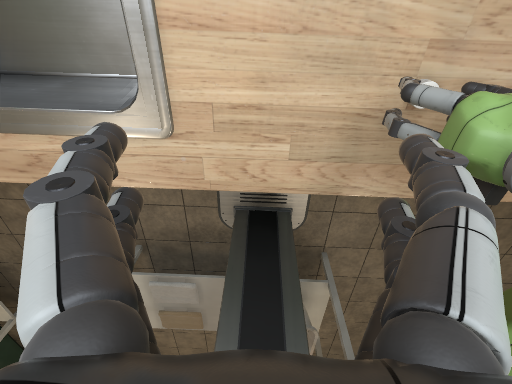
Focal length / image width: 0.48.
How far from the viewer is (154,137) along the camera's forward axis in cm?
38.1

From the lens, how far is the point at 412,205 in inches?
61.31

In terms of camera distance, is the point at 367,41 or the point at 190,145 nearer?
the point at 367,41

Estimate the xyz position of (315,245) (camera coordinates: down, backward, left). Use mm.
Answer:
(370, -1770, -412)

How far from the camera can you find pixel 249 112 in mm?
360

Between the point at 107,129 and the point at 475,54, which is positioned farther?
the point at 475,54

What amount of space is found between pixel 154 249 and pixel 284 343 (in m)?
1.360

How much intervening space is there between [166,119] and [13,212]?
198.2cm

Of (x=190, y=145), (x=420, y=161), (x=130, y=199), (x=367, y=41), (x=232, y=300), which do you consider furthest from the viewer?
(x=232, y=300)

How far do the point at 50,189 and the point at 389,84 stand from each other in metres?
0.377

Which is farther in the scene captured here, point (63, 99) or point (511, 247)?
point (511, 247)

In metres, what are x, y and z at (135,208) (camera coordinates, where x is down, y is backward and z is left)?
(0.009, -0.133, 0.063)

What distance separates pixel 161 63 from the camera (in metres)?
0.325

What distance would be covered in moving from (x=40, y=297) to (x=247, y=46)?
0.335 m

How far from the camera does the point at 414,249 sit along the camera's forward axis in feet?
0.202

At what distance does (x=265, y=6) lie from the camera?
0.292 metres

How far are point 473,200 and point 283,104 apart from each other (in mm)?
306

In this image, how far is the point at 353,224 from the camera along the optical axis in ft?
5.430

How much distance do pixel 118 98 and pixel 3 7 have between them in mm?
276

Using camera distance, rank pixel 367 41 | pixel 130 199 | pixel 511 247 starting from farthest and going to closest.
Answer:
pixel 511 247 > pixel 367 41 > pixel 130 199

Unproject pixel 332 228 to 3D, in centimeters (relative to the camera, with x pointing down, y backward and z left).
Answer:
(24.0, -167.9, -50.2)

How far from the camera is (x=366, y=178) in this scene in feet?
1.359

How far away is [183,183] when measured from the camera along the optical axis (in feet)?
1.410
